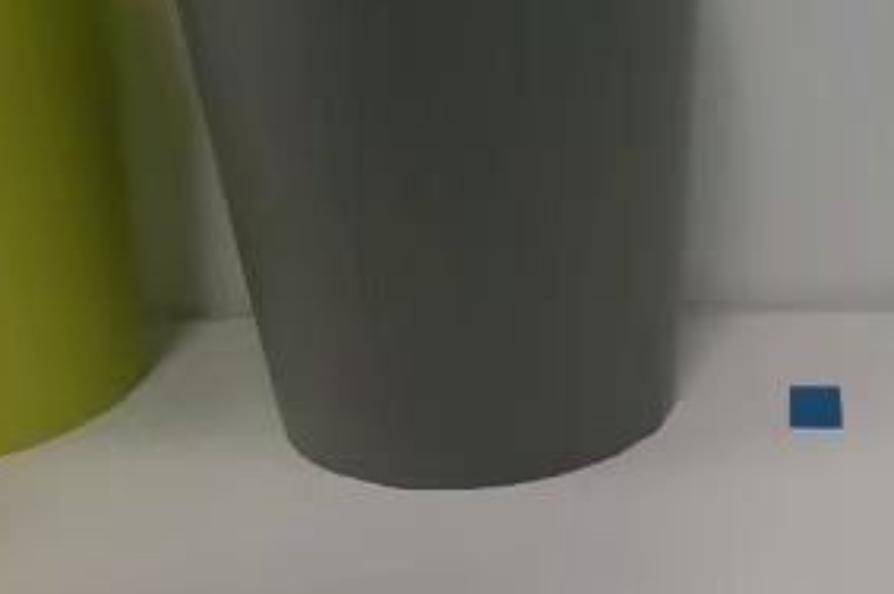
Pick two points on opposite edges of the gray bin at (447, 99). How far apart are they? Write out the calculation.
Actual size: about 16.0 cm
Edge pixels: (216, 149), (685, 111)
Size in the image = sqrt((685 - 216)^2 + (149 - 111)^2) = 471 px
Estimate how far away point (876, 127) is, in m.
0.530
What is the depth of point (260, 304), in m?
0.451
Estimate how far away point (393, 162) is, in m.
0.384
